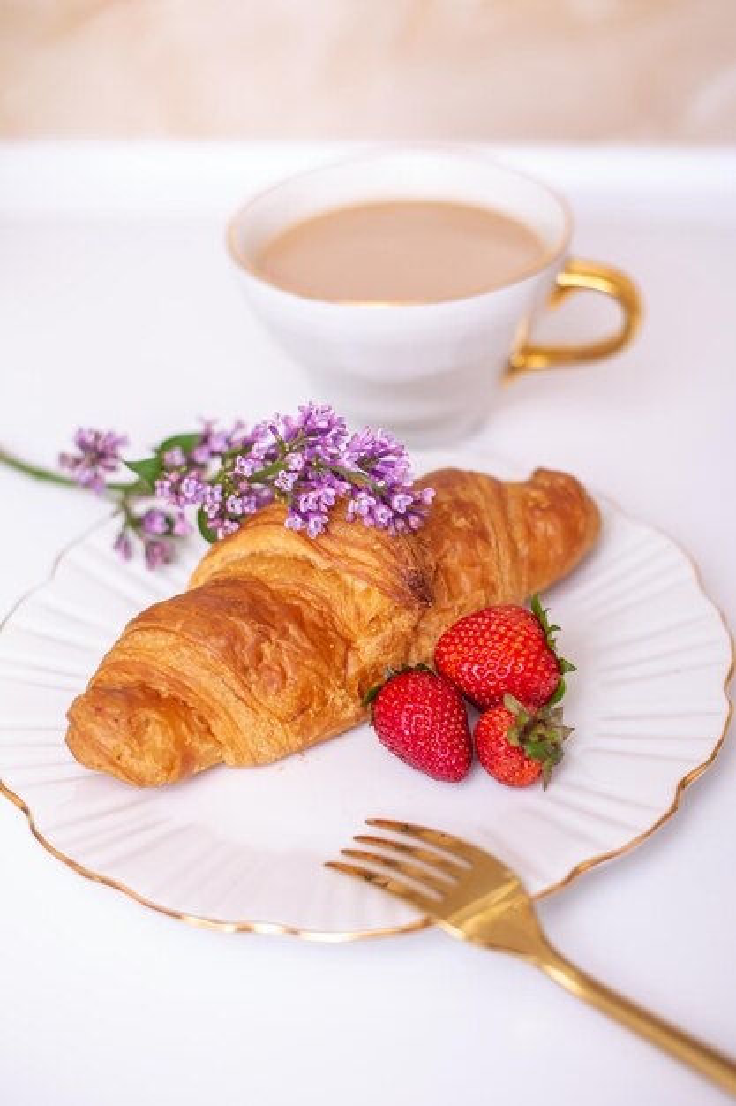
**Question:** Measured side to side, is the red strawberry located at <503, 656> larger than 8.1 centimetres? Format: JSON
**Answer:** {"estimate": false}

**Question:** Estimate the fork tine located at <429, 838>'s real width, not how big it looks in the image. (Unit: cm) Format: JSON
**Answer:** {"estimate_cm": 0.3}

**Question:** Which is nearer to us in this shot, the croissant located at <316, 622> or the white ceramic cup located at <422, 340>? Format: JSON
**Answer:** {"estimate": "croissant"}

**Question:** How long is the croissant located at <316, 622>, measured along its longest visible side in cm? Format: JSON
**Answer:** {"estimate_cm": 14.6}

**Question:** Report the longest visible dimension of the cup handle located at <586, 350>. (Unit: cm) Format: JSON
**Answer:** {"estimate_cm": 4.9}

